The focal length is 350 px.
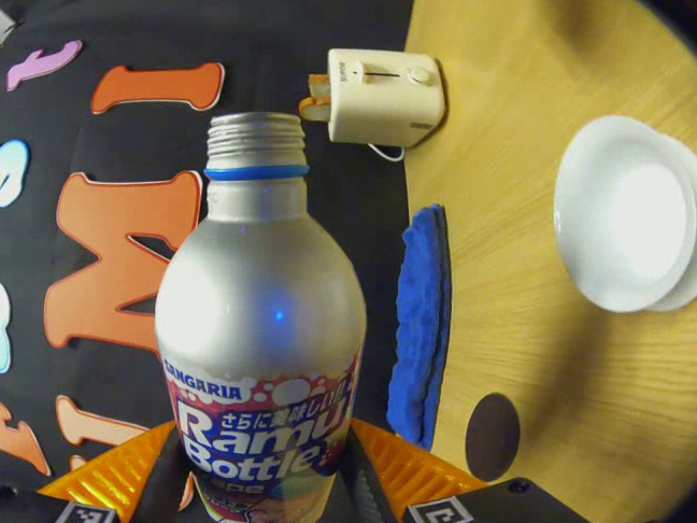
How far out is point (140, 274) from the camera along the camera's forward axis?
19.82 inches

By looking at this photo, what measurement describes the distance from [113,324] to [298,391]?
561 mm

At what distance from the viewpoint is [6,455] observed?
1.345 feet

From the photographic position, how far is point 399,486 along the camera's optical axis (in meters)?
0.085

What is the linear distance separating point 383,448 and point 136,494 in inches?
3.43

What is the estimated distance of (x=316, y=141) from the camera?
2.014ft

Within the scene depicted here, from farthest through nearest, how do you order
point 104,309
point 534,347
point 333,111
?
1. point 104,309
2. point 333,111
3. point 534,347

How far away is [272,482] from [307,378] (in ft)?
0.173

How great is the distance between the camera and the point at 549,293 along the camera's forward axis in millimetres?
229

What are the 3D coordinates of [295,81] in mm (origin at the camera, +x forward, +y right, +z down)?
(551, -74, -377)

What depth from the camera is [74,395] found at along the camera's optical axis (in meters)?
0.455

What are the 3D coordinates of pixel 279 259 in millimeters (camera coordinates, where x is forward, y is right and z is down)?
(86, -17, -1)

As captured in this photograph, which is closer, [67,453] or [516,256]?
[516,256]

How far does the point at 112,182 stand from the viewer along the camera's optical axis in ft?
1.730

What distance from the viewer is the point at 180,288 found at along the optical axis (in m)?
0.083

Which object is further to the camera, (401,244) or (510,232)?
(401,244)

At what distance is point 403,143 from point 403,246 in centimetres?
19.8

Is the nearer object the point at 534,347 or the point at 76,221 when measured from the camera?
the point at 534,347

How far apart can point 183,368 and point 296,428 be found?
0.127 ft

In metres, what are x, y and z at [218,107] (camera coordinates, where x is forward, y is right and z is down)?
(0.562, -0.225, -0.340)

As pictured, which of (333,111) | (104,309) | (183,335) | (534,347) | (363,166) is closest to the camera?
(183,335)

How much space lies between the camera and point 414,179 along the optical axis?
0.572 metres

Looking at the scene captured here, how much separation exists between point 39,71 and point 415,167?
0.979 m
